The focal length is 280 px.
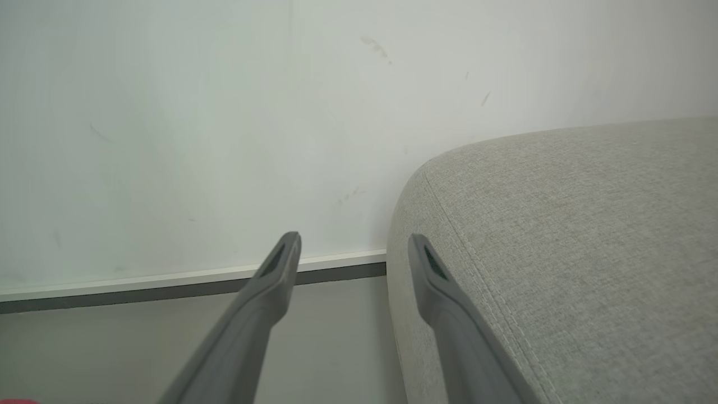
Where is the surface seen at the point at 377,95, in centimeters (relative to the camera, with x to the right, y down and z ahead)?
(2.8, -18.6, 39.3)

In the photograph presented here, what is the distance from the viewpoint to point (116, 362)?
0.472 metres

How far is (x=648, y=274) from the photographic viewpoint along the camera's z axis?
0.420 ft

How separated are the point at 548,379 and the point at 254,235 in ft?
1.631

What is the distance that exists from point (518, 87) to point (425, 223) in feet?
1.016

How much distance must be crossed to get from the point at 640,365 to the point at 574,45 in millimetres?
447

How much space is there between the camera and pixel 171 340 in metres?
0.504

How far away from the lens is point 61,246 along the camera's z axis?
0.508 meters

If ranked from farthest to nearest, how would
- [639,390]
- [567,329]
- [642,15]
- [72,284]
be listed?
1. [72,284]
2. [642,15]
3. [567,329]
4. [639,390]

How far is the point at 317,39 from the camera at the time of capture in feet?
1.146

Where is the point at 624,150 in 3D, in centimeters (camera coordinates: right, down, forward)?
(21.6, -6.0, 21.2)

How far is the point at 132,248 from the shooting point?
1.715 feet

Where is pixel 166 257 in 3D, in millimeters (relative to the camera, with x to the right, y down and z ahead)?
(-382, 67, 542)

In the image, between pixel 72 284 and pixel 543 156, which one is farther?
pixel 72 284

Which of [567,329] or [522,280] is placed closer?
[567,329]

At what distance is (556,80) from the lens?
0.394 m

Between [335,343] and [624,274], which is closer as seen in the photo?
[624,274]

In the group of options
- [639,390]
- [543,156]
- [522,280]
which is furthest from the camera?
[543,156]

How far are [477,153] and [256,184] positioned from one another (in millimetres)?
348

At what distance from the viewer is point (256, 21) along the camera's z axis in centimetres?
33.3

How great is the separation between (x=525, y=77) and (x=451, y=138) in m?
0.130

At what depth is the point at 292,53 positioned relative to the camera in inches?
14.02

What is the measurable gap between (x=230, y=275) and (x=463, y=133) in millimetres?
516
